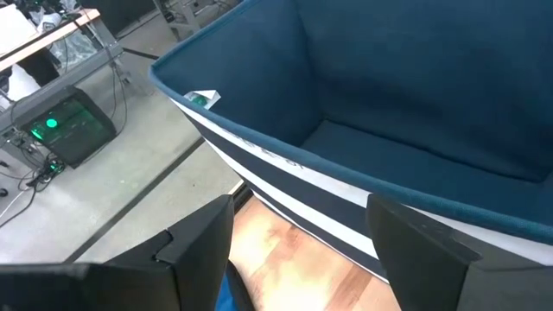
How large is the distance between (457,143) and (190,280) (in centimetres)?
40.5

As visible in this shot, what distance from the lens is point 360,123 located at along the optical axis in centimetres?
46.8

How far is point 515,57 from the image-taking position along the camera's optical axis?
0.924 ft

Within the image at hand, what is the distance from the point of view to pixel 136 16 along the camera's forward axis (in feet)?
12.954

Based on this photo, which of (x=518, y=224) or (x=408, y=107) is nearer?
(x=518, y=224)

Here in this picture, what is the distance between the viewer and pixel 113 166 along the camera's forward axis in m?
2.208

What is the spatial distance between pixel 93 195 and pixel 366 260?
2.269 m

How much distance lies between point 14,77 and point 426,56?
3.111m

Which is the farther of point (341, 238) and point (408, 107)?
point (408, 107)

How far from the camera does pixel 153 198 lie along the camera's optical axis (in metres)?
1.810

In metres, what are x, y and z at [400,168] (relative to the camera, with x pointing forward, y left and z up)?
(0.412, -0.180, -0.015)

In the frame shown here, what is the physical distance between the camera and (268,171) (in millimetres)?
235

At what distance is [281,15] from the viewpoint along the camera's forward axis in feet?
1.312

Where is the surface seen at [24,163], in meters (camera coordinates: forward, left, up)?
(2.376, 2.179, -0.048)

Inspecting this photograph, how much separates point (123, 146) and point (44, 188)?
0.725 metres

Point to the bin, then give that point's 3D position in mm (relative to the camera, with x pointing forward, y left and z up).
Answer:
[406,95], at (386, -178, 87)

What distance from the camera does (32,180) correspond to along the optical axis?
2.387m
